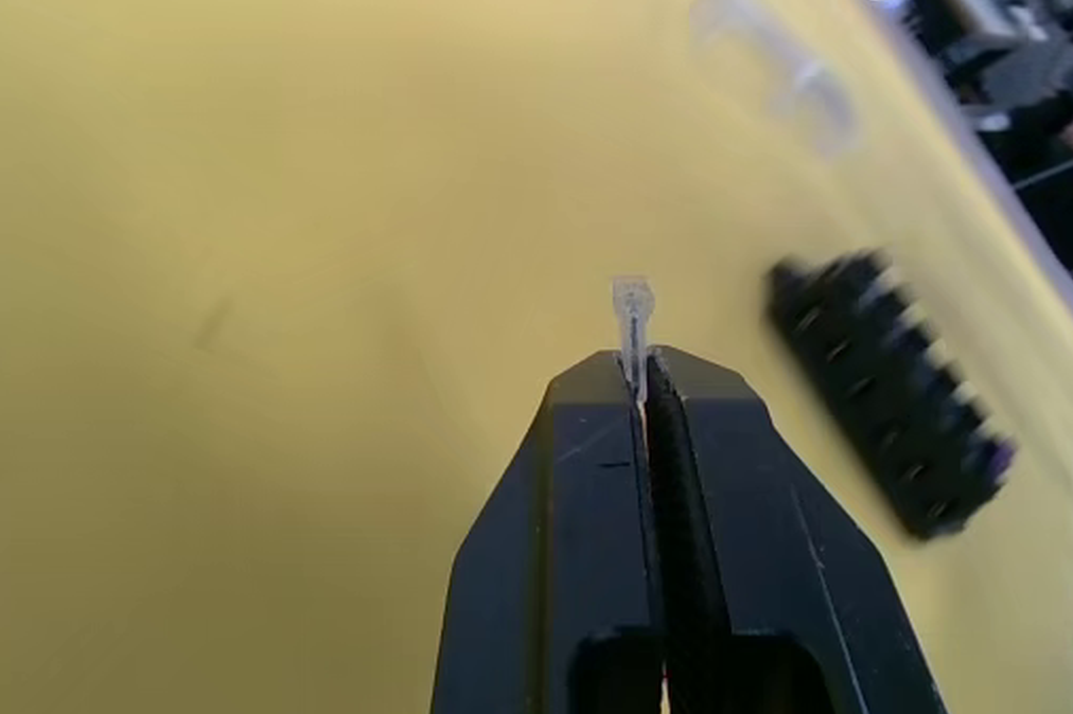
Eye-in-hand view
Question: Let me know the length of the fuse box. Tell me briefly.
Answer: The overall length of the fuse box works out to 0.09 meters.

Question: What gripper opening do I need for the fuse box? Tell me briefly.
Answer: The span of the fuse box from edge to edge is 0.04 meters.

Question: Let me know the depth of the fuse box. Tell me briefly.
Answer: The range from the camera to the fuse box is 0.27 meters.

